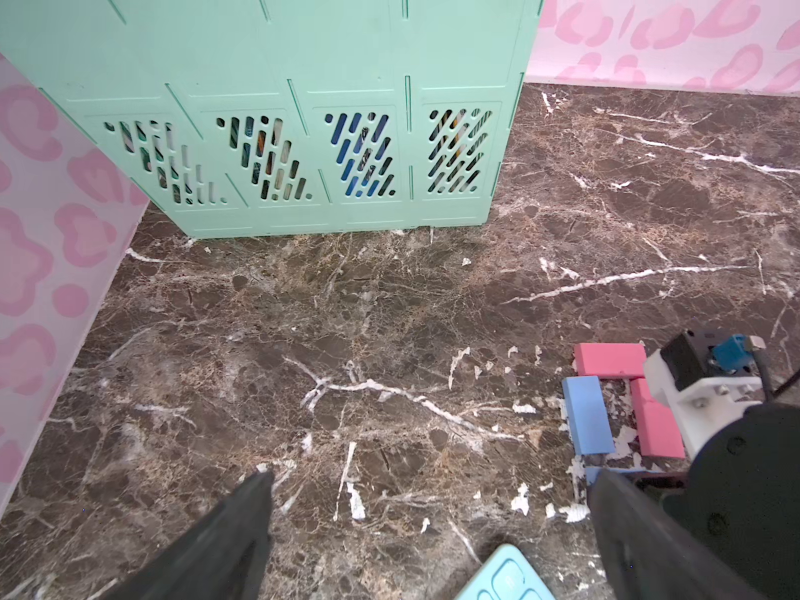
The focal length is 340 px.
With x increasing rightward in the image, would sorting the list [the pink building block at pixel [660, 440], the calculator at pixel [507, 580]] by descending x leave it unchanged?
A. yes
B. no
A
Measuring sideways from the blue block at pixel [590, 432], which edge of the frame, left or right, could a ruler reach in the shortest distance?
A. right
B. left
A
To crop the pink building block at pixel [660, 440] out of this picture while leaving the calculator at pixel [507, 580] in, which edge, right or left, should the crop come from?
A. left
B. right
B
